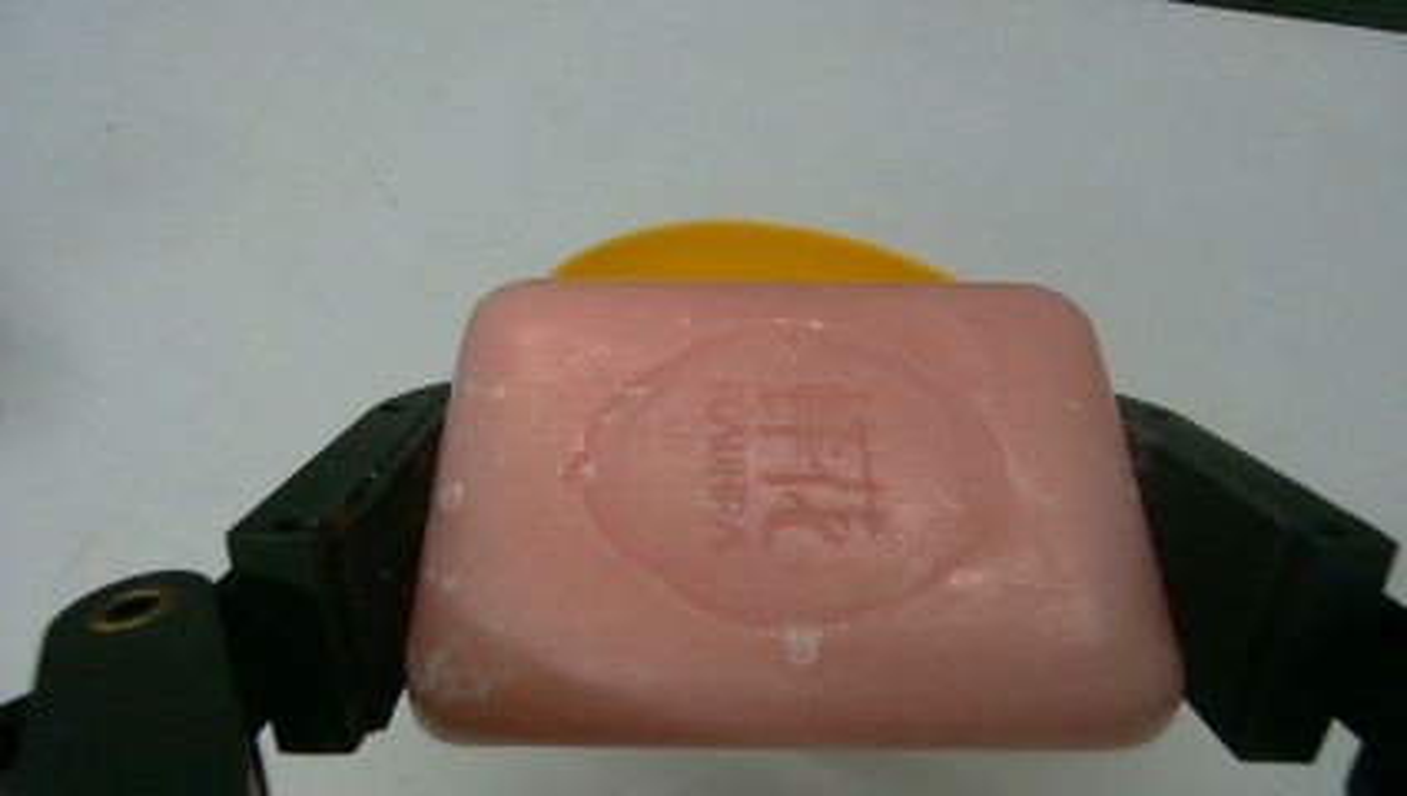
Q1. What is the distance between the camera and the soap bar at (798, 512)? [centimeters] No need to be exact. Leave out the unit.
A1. 7

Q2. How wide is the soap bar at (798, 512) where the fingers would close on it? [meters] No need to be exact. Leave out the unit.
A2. 0.05

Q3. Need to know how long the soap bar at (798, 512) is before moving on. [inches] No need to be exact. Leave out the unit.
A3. 3

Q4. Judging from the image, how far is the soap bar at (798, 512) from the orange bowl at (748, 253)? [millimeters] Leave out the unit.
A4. 108

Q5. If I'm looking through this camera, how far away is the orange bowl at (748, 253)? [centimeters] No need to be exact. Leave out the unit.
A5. 17

